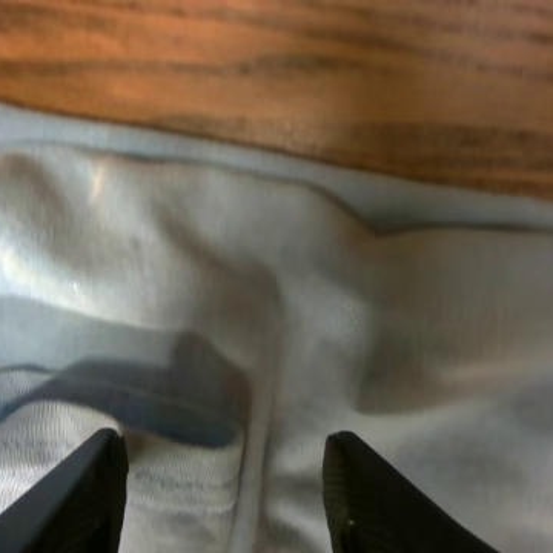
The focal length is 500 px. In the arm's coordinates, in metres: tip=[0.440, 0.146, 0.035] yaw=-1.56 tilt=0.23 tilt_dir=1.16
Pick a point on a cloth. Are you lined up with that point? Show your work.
Cloth: pixel (31, 277)
Where the gripper would land: (247, 381)
Error right in the image: about -0.053 m
Error up in the image: about 0.025 m
Image right, in the arm's axes = (cos(yaw), sin(yaw)) = (cos(-1.56), sin(-1.56)) = (0.011, -1.000)
Image up, in the arm's axes = (-sin(yaw), cos(yaw)) = (1.000, 0.011)
Move = error right * image right + error up * image up = -0.053 * (0.011, -1.000) + 0.025 * (1.000, 0.011) = (0.024, 0.053) m
Goal = tip + move = (0.440, 0.146) + (0.024, 0.053) = (0.464, 0.199) m
Distance to move = sqrt(0.024^2 + 0.053^2) = 0.058 m
Lined up (within 0.02 m)? 0.058 >= 0.02, so no
